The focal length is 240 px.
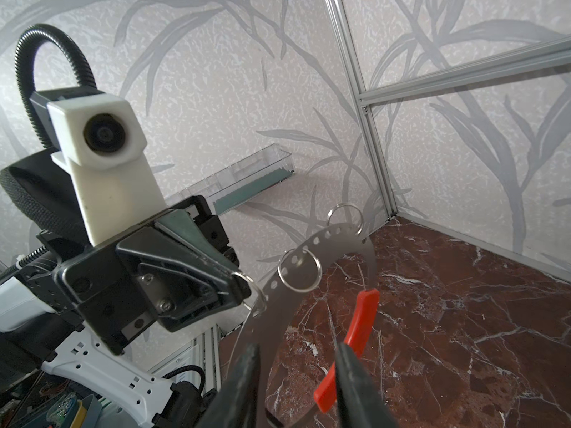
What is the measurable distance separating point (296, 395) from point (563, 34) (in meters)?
0.72

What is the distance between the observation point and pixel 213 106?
645 millimetres

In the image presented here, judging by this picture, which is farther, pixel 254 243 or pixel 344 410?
pixel 254 243

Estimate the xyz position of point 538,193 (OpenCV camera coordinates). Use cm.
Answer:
(49.6, -3.8, 45.3)

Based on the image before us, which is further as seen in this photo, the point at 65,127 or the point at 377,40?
the point at 377,40

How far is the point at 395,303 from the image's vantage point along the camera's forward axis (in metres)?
0.57

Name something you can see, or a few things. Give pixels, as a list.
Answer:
- split ring (262,296)

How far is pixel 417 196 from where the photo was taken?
760mm

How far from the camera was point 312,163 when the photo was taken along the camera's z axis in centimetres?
77.2

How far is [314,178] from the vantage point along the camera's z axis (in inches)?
31.00

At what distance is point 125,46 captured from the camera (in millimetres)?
559

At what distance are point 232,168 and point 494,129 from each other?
24.07 inches

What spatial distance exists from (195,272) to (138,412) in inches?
17.19

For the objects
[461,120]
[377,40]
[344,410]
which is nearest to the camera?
[344,410]

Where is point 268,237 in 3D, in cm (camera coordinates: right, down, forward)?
(-5.4, 7.1, 79.0)

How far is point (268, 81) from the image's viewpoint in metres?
0.67

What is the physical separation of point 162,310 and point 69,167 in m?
0.09

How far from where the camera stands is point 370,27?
0.61 meters
